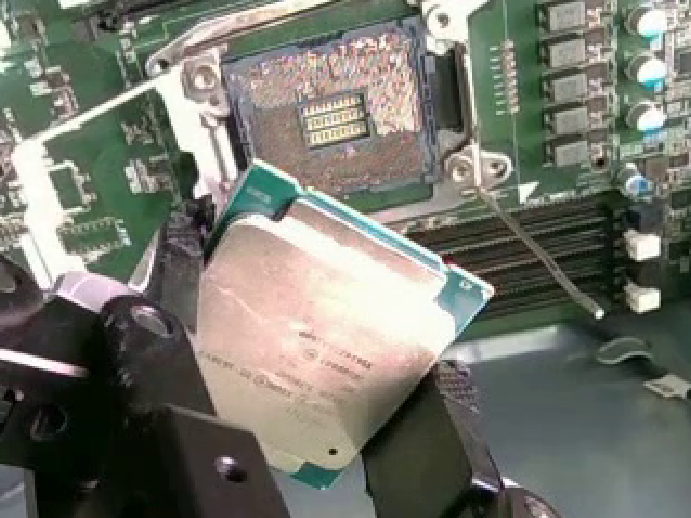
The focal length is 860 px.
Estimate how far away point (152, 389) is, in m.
0.10
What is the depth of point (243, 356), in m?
0.14
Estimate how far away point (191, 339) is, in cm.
12.8
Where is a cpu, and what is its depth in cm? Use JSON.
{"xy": [323, 354], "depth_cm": 14.3}
